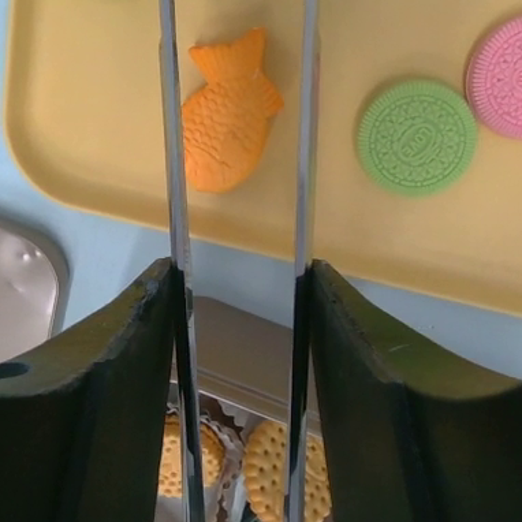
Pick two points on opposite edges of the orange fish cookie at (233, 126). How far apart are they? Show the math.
Real size ≈ 5.3 cm
Opposite edges: (229, 41), (237, 186)
Apparent size = √((237 - 229)² + (186 - 41)²) = 145 px
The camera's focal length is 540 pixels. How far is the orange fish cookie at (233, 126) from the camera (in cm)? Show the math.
Distance = focal length · real size / apparent size = 540 · 5.3 / 145 = 19.7 cm
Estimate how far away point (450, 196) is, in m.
0.211
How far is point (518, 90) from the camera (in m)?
0.191
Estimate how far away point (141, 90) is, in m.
0.213
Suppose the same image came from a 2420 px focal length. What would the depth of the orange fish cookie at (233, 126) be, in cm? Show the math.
Distance = focal length · real size / apparent size = 2420 · 5.3 / 145 = 88.5 cm
